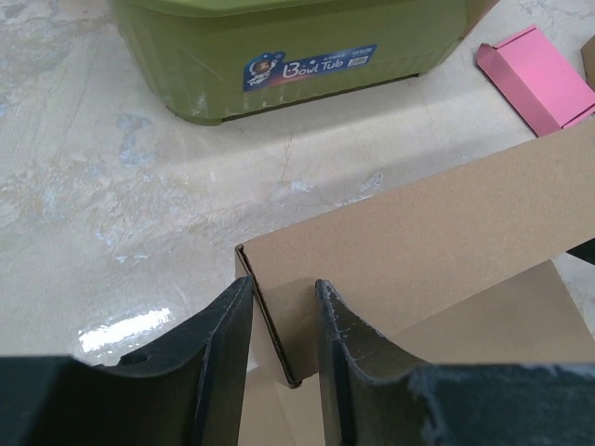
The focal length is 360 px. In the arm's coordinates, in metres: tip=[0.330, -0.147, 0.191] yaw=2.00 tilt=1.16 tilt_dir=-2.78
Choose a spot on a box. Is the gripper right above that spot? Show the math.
Box: pixel (410, 251)
Spot straight below the gripper: (283, 285)
Error right in the image ≈ 0.056 m
Error up in the image ≈ 0.016 m
Image right, in the arm's axes = (cos(yaw), sin(yaw)) = (cos(2.00), sin(2.00)) = (-0.416, 0.909)
Image up, in the arm's axes = (-sin(yaw), cos(yaw)) = (-0.909, -0.416)
Move = error right * image right + error up * image up = 0.056 * (-0.416, 0.909) + 0.016 * (-0.909, -0.416) = (-0.038, 0.044) m
Goal = tip + move = (0.330, -0.147) + (-0.038, 0.044) = (0.292, -0.103) m
Distance to move = sqrt((-0.038)^2 + 0.044^2) = 0.058 m
Lined up (within 0.02 m)? 0.058 >= 0.02, so no
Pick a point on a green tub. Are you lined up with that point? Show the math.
Green tub: pixel (219, 59)
Spot straight below the gripper: (283, 285)
Error right in the image ≈ -0.041 m
Error up in the image ≈ 0.167 m
Image right, in the arm's axes = (cos(yaw), sin(yaw)) = (cos(2.00), sin(2.00)) = (-0.416, 0.909)
Image up, in the arm's axes = (-sin(yaw), cos(yaw)) = (-0.909, -0.416)
Move = error right * image right + error up * image up = -0.041 * (-0.416, 0.909) + 0.167 * (-0.909, -0.416) = (-0.135, -0.107) m
Goal = tip + move = (0.330, -0.147) + (-0.135, -0.107) = (0.195, -0.254) m
Distance to move = sqrt((-0.135)^2 + (-0.107)^2) = 0.172 m
Lined up (within 0.02 m)? 0.172 >= 0.02, so no
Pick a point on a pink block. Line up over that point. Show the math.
Pink block: pixel (537, 81)
Spot straight below the gripper: (283, 285)
Error right in the image ≈ 0.310 m
Error up in the image ≈ 0.267 m
Image right, in the arm's axes = (cos(yaw), sin(yaw)) = (cos(2.00), sin(2.00)) = (-0.416, 0.909)
Image up, in the arm's axes = (-sin(yaw), cos(yaw)) = (-0.909, -0.416)
Move = error right * image right + error up * image up = 0.310 * (-0.416, 0.909) + 0.267 * (-0.909, -0.416) = (-0.372, 0.171) m
Goal = tip + move = (0.330, -0.147) + (-0.372, 0.171) = (-0.042, 0.024) m
Distance to move = sqrt((-0.372)^2 + 0.171^2) = 0.409 m
Lined up before moving (within 0.02 m)? 0.409 >= 0.02, so no
